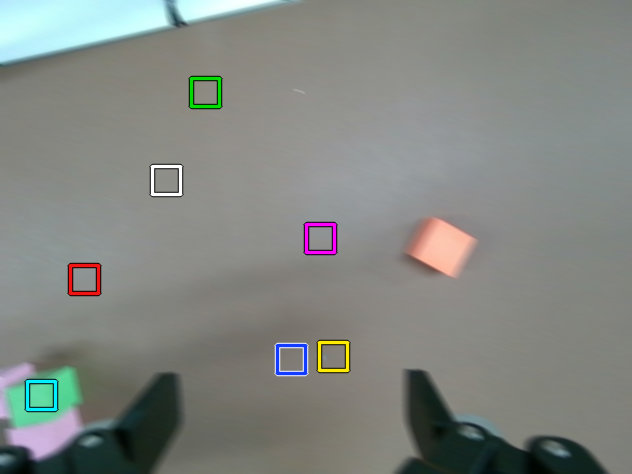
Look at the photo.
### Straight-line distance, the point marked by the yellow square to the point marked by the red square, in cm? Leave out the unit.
41.1

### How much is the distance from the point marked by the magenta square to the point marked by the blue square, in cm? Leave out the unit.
19.5

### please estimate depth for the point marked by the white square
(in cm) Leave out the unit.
58.7

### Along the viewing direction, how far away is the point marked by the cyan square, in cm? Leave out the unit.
54.9

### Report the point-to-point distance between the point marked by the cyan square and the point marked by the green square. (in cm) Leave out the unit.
50.6

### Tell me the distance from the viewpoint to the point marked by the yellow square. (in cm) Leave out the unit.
59.4

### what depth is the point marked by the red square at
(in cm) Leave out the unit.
60.0

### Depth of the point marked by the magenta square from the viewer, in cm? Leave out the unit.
58.4

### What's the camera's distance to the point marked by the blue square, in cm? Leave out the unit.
59.6

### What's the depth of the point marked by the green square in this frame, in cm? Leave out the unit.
57.7

